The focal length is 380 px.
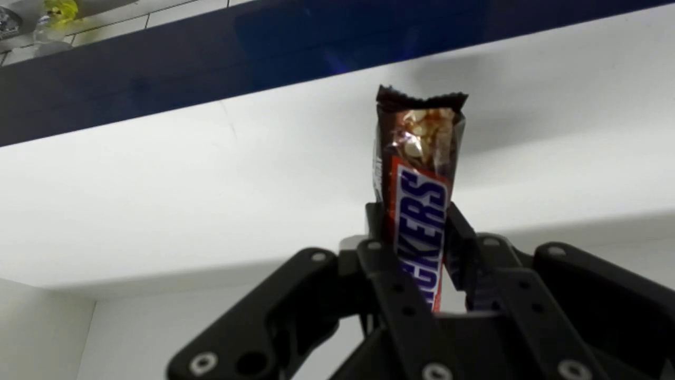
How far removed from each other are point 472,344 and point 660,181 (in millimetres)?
297

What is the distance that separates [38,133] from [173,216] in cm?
11.4

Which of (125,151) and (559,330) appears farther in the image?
(125,151)

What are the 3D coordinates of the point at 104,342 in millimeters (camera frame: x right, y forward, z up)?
(-308, 501, -204)

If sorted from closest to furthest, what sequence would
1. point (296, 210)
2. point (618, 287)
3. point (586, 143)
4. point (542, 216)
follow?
point (618, 287) < point (586, 143) < point (296, 210) < point (542, 216)

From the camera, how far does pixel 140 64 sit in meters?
0.220

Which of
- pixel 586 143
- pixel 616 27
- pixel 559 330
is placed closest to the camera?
pixel 559 330

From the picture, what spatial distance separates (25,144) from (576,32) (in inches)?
11.25

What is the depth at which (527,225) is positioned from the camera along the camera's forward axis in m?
0.356

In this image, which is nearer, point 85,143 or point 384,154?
point 384,154

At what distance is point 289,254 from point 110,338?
0.972 ft

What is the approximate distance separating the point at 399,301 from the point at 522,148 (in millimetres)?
190

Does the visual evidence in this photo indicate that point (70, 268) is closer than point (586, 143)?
No

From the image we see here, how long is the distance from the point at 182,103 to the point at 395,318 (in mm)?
163

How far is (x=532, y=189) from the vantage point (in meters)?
0.294

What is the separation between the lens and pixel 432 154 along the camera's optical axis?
0.448 ft

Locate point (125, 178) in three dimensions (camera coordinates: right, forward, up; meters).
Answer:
(-0.142, 0.254, 0.005)

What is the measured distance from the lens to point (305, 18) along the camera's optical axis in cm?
20.4

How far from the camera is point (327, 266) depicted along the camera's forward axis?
0.116 metres

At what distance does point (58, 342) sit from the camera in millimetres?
475

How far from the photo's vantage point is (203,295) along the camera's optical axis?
1.621 feet

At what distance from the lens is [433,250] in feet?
0.488

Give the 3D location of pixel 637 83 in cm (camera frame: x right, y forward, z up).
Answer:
(15.0, 19.5, 5.2)
